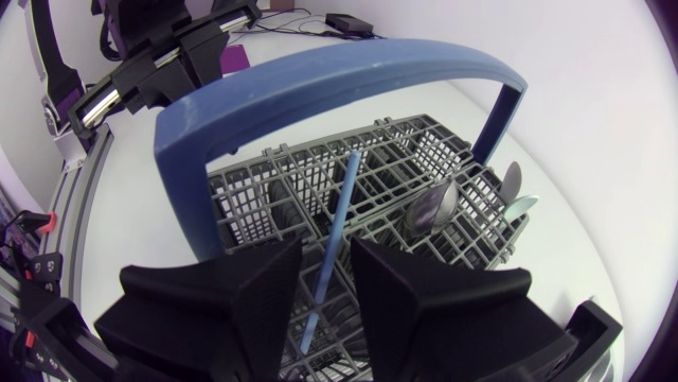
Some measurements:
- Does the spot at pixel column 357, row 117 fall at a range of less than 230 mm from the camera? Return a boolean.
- False
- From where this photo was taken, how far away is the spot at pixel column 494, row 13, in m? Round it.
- 0.41 m
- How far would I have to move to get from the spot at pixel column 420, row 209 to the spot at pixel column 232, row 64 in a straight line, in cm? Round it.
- 62 cm
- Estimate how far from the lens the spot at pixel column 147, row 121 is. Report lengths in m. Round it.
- 0.37 m
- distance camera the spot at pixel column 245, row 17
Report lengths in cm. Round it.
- 14 cm
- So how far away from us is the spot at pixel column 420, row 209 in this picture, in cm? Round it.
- 12 cm
